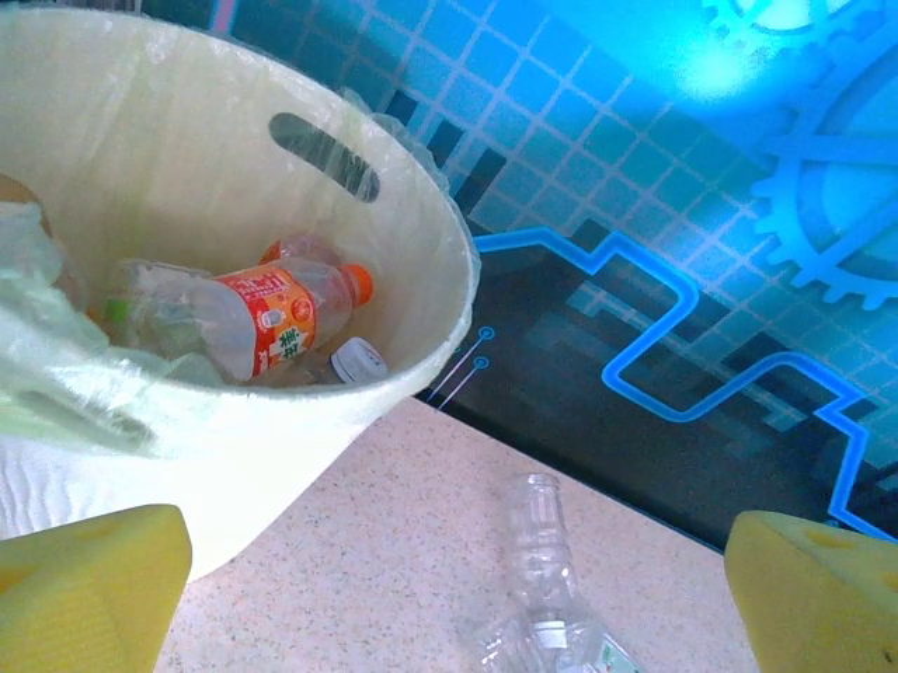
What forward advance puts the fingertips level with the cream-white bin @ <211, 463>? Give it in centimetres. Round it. Depth-wise, along the approach, the cream-white bin @ <211, 463> lies in front of the fingers by 10 centimetres.
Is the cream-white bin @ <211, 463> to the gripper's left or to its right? Relative to my fingers, the cream-white bin @ <211, 463> is on my left.
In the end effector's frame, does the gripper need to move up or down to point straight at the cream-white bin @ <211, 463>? To aim directly at the cream-white bin @ <211, 463>, the end effector must shift, in its own frame, down.
